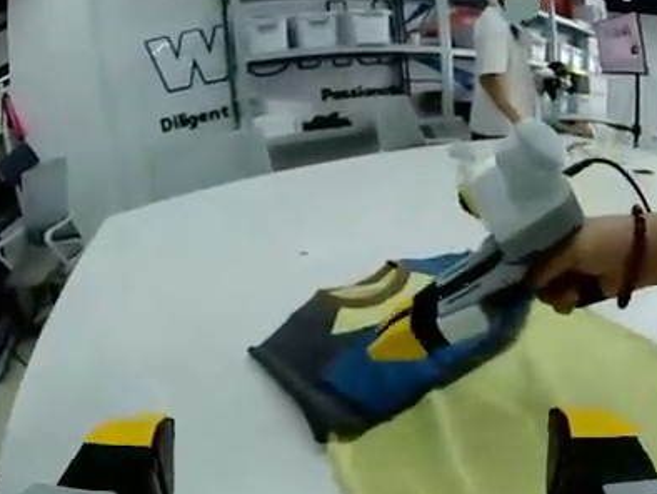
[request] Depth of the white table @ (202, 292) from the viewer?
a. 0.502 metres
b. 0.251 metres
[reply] a.
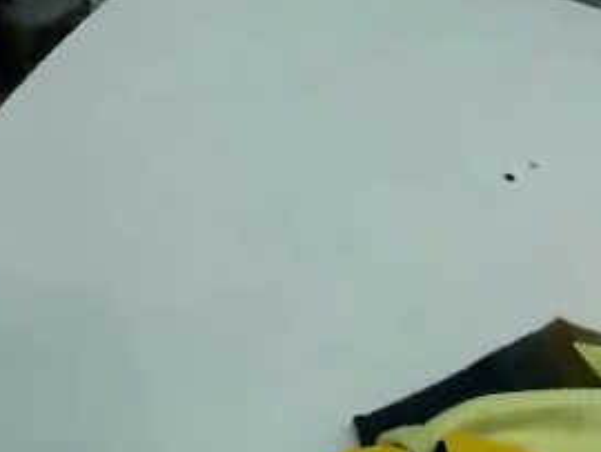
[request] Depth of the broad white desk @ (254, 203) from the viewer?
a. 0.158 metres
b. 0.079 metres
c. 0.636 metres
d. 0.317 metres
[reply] d.
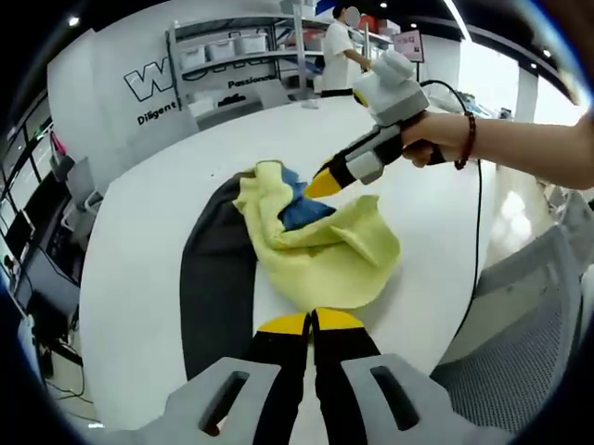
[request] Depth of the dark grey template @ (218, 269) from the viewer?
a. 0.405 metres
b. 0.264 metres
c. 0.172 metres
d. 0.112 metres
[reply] b.
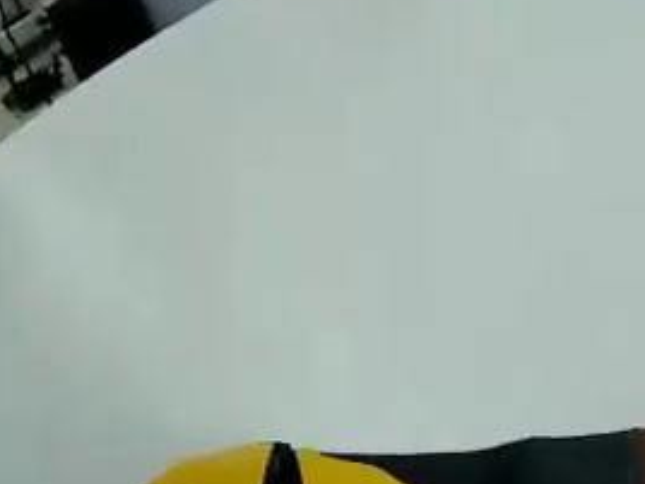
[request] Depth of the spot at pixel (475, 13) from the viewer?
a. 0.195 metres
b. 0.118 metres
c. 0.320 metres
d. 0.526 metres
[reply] c.
